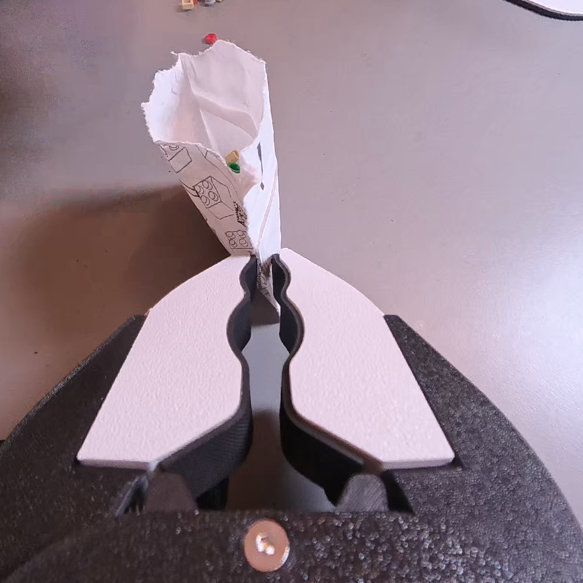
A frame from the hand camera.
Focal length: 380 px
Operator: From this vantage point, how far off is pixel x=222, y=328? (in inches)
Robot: 3.6
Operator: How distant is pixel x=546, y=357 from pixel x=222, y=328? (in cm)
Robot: 14.0
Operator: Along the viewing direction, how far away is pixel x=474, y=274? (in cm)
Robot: 17.9
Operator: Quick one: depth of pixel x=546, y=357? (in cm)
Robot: 16.2
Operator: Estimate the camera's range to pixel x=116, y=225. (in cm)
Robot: 19.5
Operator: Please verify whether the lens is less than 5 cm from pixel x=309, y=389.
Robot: no
